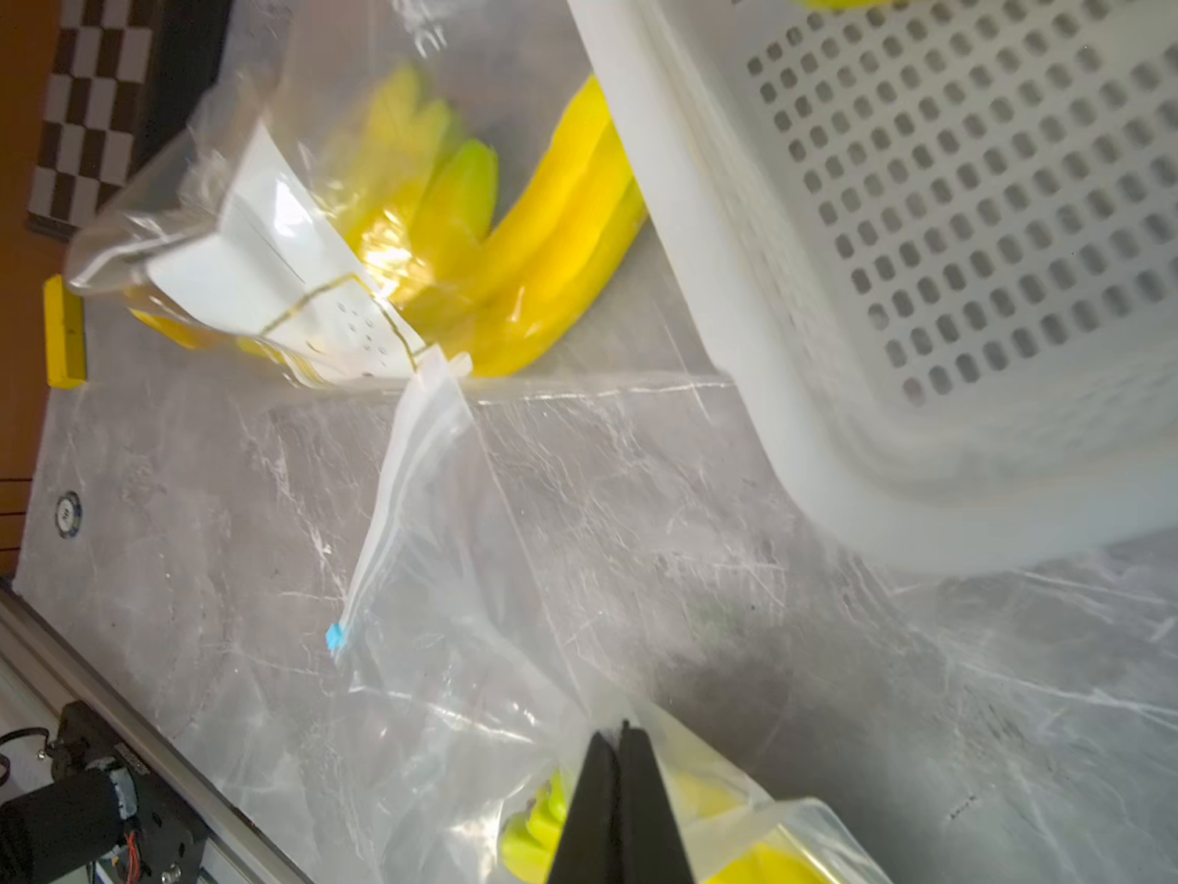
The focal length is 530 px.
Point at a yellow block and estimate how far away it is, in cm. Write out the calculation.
Pixel: (66, 360)
Endpoints: (60, 275), (67, 388)
Span in pixels = √((67 − 60)² + (388 − 275)²) = 113 px
Real span ≈ 9.6 cm
Distance from the camera = focal length × real span / span in pixels = 530 × 9.6 / 113 = 45.0 cm
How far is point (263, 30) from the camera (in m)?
0.390
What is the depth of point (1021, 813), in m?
0.202
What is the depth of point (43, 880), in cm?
36.9
